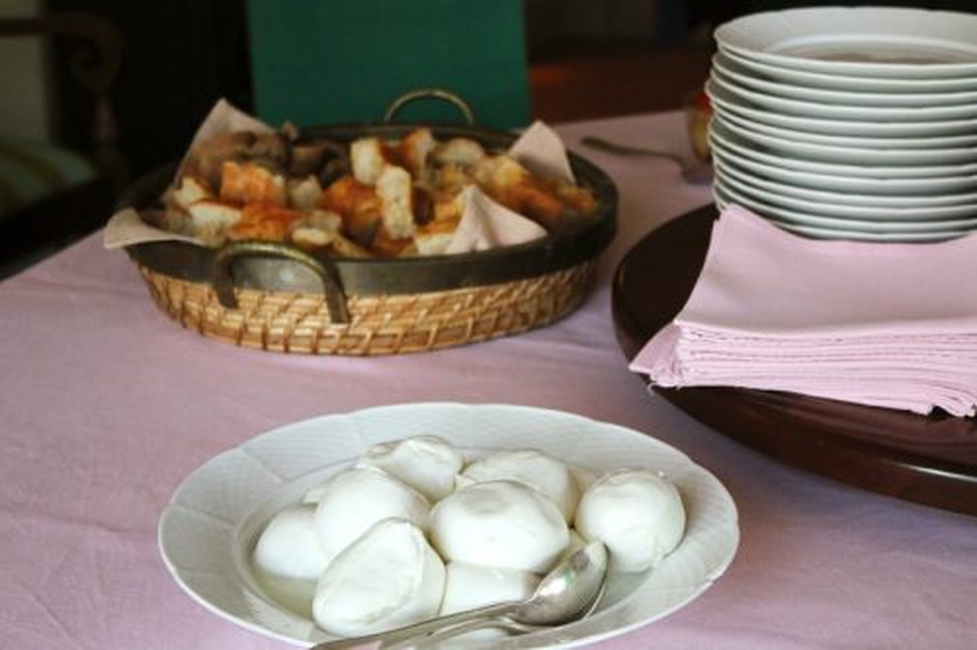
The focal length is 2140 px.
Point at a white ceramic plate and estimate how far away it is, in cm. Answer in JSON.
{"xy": [339, 440], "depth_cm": 139.8}
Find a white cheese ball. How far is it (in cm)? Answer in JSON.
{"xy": [499, 528], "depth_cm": 118.8}
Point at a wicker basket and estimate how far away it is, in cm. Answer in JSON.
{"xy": [376, 287], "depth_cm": 167.8}
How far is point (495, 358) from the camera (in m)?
1.75
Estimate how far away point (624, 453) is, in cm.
137.1
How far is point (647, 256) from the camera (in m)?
1.78
